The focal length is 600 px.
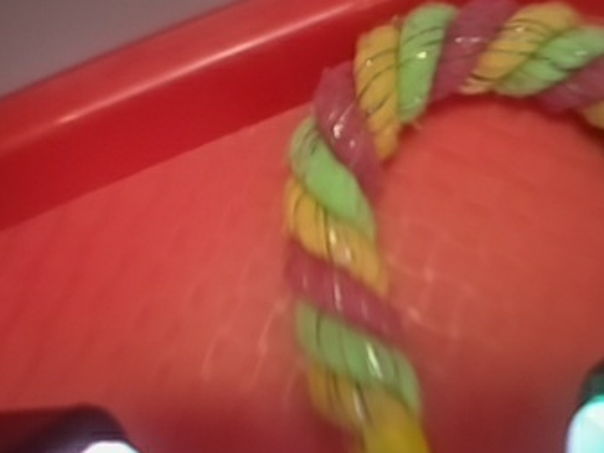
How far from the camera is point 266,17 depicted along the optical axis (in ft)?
0.37

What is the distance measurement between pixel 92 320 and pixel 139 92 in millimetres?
44

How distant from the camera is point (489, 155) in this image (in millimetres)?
117

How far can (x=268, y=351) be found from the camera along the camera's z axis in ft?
0.37

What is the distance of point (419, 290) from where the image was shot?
11.3 cm

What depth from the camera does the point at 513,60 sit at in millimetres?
104

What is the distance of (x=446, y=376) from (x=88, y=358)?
0.07m

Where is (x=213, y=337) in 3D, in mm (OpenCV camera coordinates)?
(-17, 21, 114)

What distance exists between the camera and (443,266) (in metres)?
0.11

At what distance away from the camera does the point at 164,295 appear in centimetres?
11.7

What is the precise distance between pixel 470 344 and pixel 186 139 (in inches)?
2.69

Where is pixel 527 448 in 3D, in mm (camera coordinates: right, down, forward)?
(41, 41, 105)

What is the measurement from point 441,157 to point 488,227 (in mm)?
17

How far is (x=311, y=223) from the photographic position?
4.05 inches

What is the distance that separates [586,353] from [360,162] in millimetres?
57

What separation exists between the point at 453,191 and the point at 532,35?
0.03 metres

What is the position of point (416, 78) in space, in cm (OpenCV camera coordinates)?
(2.0, -2.7, 10.5)

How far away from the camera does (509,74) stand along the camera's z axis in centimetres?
10.7
